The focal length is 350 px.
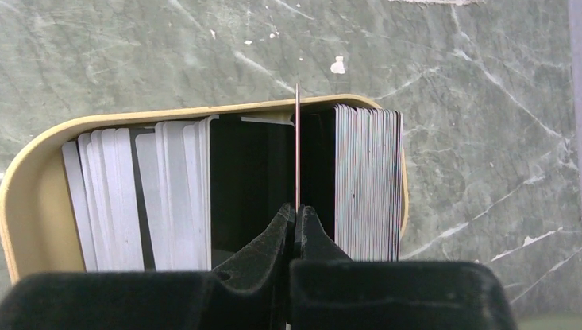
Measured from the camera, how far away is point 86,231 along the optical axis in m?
0.168

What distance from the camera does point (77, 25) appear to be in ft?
0.581

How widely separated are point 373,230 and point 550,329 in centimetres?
16.7

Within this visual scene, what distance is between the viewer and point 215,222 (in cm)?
18.0

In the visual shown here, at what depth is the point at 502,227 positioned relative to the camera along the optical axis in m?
0.299

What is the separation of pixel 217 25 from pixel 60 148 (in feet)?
0.340

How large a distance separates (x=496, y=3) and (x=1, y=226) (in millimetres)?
361

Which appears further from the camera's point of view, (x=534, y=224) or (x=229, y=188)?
(x=534, y=224)

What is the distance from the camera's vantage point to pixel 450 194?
10.78 inches

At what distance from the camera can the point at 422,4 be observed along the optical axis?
0.255 metres

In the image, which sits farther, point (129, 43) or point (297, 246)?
point (129, 43)

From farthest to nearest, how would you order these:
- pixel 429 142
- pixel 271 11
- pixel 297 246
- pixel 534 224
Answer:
1. pixel 534 224
2. pixel 429 142
3. pixel 271 11
4. pixel 297 246

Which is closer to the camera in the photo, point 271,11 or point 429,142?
point 271,11

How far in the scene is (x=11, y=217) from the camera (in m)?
0.138

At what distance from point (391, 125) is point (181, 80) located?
11.8cm

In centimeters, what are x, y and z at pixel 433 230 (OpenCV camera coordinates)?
(11.4, 5.2, 26.8)

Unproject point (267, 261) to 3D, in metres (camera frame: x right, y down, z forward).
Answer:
(-0.006, 0.023, 0.084)

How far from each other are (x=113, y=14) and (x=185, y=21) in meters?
0.035

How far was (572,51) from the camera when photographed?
0.327 metres

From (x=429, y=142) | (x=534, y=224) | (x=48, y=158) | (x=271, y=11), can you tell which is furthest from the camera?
(x=534, y=224)

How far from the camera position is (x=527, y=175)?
12.18 inches

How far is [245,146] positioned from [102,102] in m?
0.076

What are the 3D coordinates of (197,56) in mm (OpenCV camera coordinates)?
(-53, -61, 198)
